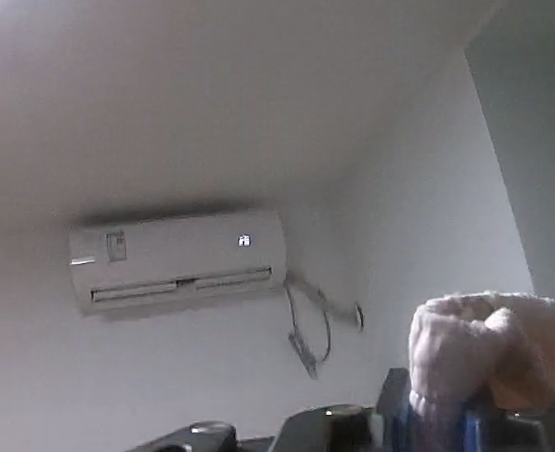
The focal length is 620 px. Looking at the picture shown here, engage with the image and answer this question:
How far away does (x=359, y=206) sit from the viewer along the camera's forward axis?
2491mm

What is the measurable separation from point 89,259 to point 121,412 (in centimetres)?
57.3

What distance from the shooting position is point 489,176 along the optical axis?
1.586 m

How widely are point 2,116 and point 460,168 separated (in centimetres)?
141.0

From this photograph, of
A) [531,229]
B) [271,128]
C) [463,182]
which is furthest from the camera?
[271,128]

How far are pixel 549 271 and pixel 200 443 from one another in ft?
4.884

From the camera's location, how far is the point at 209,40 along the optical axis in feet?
5.216

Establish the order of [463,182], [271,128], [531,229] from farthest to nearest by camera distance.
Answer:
1. [271,128]
2. [463,182]
3. [531,229]

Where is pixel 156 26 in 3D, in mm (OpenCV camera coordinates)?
(-333, -500, 1522)

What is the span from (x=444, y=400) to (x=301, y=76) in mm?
1705

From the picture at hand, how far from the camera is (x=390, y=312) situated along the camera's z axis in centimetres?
227.2

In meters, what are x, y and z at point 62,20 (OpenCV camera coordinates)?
(-0.576, -0.508, 1.459)

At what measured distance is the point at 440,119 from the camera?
1.824 metres

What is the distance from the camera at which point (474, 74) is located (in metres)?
1.617

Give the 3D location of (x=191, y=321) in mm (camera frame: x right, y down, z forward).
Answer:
(-337, 357, 2345)

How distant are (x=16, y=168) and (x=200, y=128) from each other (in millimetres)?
699

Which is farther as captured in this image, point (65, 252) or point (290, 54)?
point (65, 252)

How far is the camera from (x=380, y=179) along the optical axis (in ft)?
7.410

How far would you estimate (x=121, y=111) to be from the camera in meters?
1.831

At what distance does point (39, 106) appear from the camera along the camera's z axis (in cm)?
175.3

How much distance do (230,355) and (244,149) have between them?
77.9 centimetres

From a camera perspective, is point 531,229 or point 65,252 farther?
point 65,252
